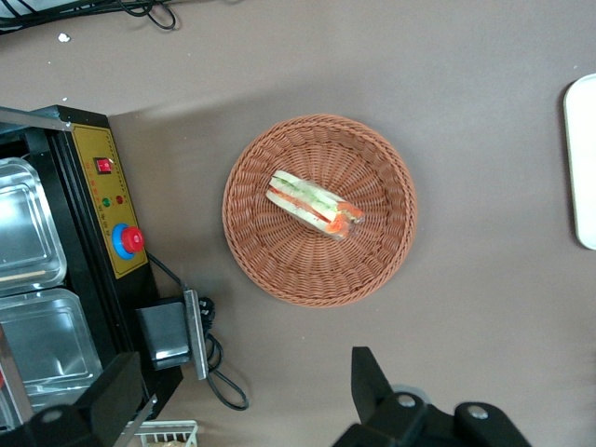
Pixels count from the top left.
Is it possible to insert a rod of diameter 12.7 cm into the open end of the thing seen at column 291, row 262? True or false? true
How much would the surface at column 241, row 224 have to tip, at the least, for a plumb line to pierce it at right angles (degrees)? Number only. 55
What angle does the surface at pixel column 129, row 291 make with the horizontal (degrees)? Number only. 87
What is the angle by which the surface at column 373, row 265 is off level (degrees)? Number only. 51
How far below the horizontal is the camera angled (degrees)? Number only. 79
